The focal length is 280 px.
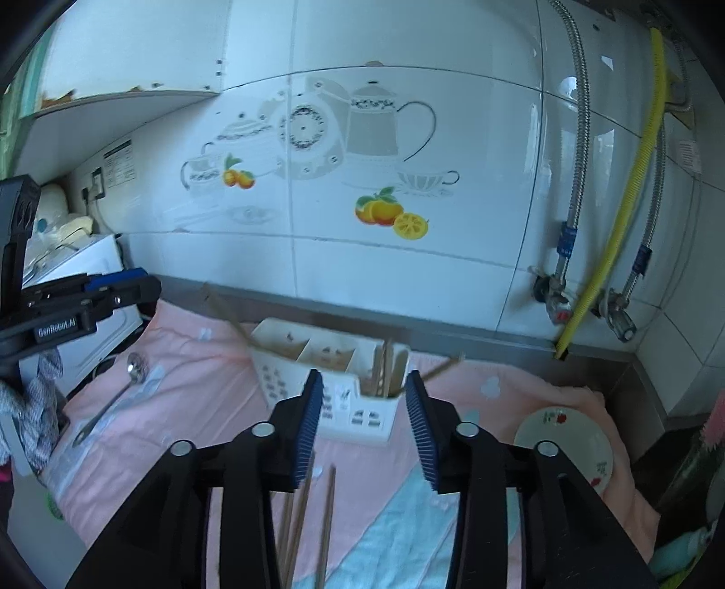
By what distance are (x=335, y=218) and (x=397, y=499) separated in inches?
15.18

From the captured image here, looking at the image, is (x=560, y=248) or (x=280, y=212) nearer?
(x=560, y=248)

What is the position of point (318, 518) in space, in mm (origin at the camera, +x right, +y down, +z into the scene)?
(-52, 254, 265)

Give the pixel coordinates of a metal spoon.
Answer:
(125,385)

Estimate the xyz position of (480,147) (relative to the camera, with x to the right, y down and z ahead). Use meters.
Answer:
(0.145, -0.195, 0.275)

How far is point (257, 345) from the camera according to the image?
315 millimetres

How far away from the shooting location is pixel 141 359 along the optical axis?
0.40 m

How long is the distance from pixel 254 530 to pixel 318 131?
39.1 cm

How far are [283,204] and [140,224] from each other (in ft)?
1.35

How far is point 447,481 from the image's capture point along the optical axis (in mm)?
65

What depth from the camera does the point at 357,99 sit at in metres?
0.28

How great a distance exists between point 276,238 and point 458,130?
306 mm

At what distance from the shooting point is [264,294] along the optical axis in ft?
1.56

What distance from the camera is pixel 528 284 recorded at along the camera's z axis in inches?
13.76

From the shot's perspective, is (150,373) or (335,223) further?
(150,373)

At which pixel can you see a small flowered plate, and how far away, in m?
(569, 442), 0.315 m

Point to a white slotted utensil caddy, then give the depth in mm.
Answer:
(335, 390), 307 mm

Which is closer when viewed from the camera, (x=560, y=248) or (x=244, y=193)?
(x=560, y=248)

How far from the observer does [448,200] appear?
323 millimetres

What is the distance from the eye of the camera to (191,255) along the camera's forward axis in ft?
1.58
